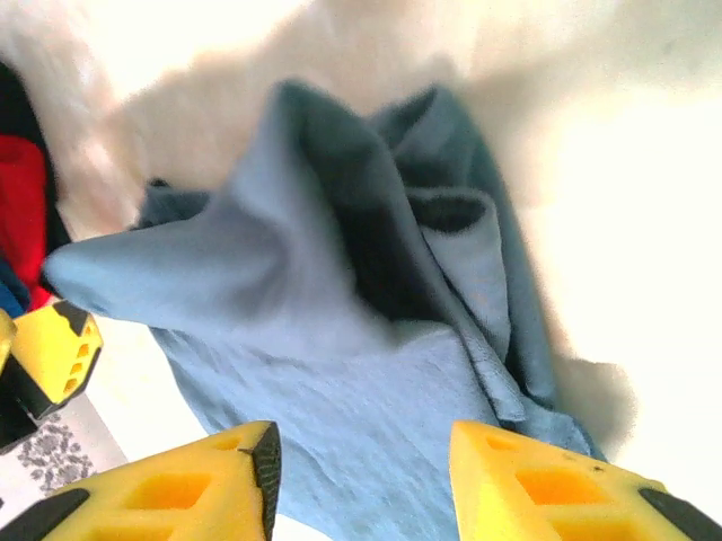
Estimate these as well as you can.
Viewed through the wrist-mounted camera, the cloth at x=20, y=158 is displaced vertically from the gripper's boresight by 0.010 m up.
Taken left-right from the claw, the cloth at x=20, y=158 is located 0.250 m to the left.
